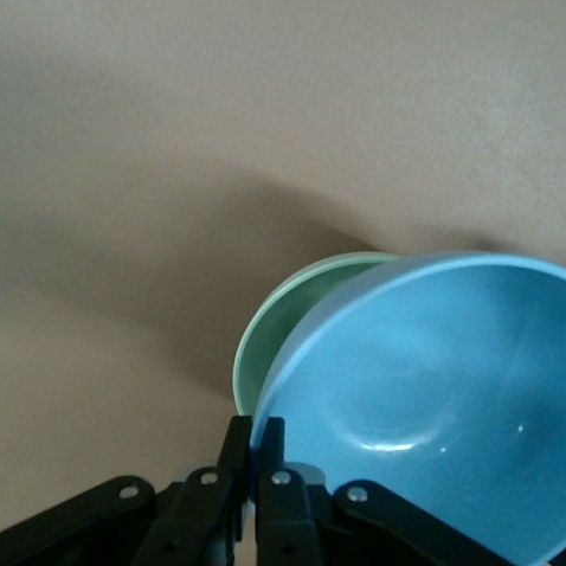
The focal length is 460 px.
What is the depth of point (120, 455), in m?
0.312
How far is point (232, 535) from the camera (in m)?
0.126
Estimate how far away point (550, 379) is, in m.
0.170
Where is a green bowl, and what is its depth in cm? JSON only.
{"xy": [285, 306], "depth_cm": 22.0}
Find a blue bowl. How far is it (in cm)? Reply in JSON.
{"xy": [475, 383], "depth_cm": 18.8}
